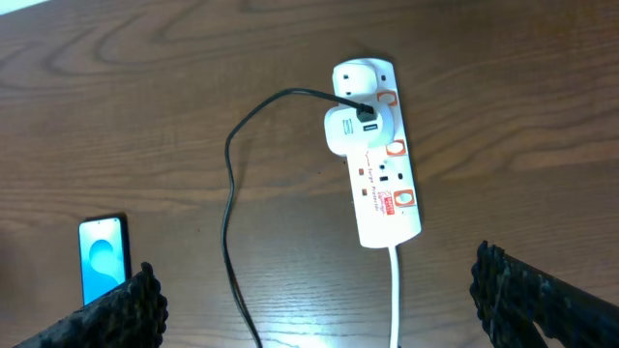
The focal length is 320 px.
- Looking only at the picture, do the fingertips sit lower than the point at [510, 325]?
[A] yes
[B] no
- B
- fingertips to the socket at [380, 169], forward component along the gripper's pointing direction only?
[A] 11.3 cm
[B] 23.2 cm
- B
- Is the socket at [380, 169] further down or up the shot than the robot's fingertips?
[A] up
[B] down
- A
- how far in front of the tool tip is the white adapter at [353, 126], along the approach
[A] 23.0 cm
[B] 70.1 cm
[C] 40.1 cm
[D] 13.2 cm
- A
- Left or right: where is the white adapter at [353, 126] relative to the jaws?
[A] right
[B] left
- A
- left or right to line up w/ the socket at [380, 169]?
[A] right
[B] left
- A
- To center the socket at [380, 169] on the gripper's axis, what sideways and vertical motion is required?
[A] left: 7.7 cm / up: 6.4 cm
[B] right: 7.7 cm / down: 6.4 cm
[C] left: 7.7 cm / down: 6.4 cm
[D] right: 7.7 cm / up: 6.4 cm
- B
